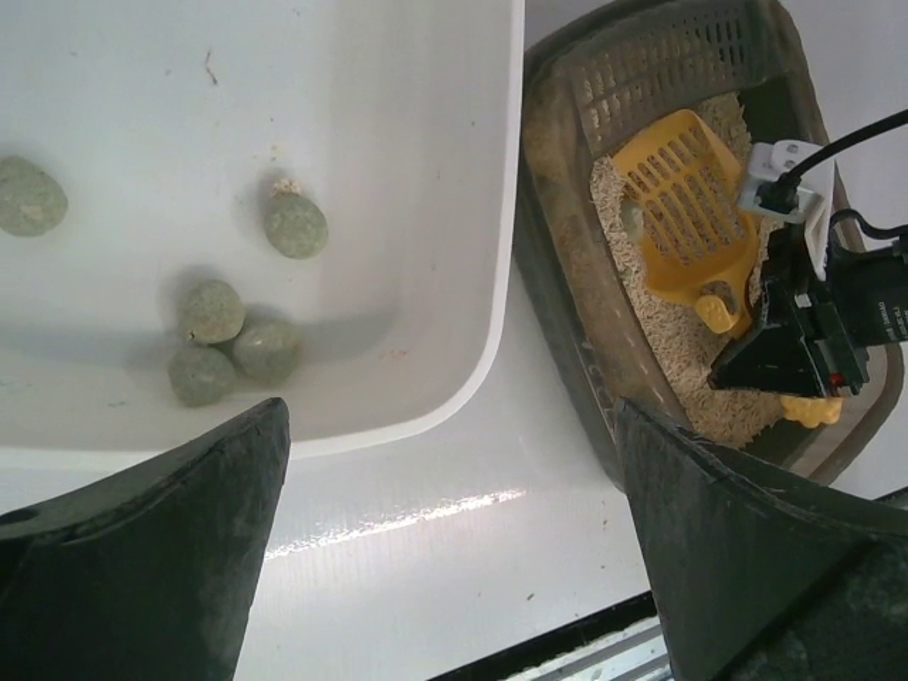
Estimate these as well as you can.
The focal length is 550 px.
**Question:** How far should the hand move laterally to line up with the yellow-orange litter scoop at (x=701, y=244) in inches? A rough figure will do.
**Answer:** 7 inches right

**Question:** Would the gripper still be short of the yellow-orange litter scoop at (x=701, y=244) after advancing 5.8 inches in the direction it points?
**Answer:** Yep

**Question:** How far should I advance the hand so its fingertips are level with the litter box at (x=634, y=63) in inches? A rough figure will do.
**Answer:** Around 10 inches

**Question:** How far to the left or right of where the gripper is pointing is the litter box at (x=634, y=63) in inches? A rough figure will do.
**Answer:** 4 inches right

